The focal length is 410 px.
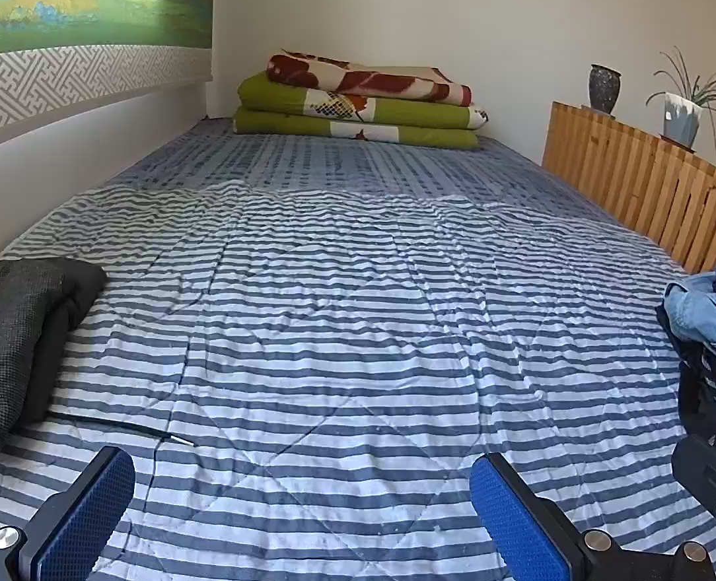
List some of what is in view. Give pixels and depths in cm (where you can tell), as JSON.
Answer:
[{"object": "thin black cord", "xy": [123, 426]}, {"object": "striped quilt", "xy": [314, 344], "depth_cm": 39.2}]

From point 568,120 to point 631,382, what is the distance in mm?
1222

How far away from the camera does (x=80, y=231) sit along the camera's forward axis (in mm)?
582

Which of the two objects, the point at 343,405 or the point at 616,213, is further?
the point at 616,213

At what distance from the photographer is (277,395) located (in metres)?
0.334

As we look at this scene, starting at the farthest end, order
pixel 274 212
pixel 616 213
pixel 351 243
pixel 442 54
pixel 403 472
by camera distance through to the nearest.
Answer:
pixel 442 54, pixel 616 213, pixel 274 212, pixel 351 243, pixel 403 472

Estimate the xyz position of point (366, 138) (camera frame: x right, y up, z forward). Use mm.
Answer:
(40, 539, 1380)

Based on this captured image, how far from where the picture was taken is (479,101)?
175.4cm

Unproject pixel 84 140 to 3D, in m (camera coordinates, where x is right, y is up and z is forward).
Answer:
(-0.603, 0.362, 0.727)

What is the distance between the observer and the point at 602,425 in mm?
333

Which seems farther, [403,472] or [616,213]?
[616,213]

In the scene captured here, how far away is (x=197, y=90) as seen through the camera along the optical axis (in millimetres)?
1481

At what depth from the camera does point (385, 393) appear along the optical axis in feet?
1.144

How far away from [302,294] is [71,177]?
2.168 feet

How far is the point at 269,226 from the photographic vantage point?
24.42 inches

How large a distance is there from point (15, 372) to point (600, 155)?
146.8cm

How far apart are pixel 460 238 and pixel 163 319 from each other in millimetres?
463

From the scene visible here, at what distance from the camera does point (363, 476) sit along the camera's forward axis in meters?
0.272
